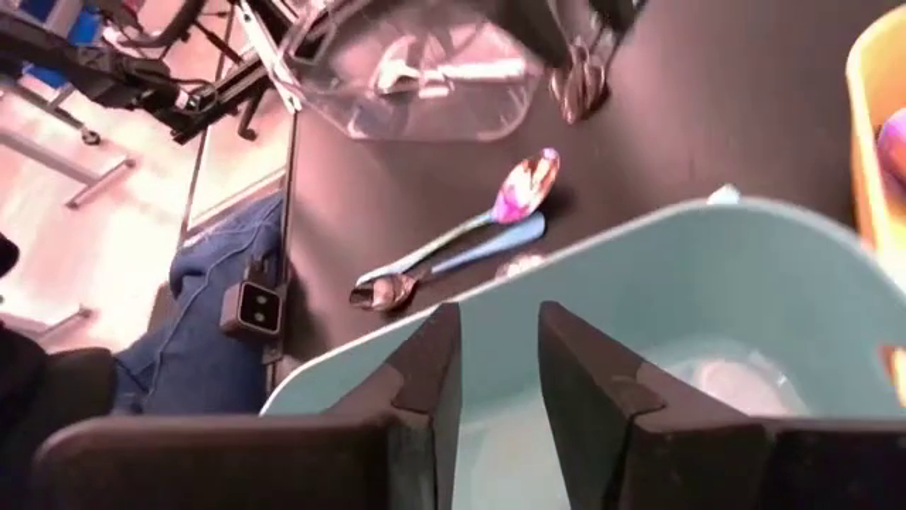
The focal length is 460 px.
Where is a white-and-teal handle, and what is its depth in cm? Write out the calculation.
Pixel: (527, 231)
Edges: (451, 270), (545, 220)
Size in pixels = sqrt((545 - 451)**2 + (270 - 220)**2) = 106 px
Real size ~ 8.3 cm
Depth = focal length * real size / size in pixels = 460 * 8.3 / 106 = 36.0 cm
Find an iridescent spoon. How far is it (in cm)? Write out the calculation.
Pixel: (382, 295)
Edges: (355, 305), (545, 227)
Size in pixels = sqrt((545 - 355)**2 + (305 - 227)**2) = 205 px
Real size ~ 16.7 cm
Depth = focal length * real size / size in pixels = 460 * 16.7 / 205 = 37.5 cm
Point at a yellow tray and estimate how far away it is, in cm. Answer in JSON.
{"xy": [875, 63], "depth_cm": 21.5}
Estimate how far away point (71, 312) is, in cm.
214.1
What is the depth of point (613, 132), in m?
0.35
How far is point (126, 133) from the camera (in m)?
2.93
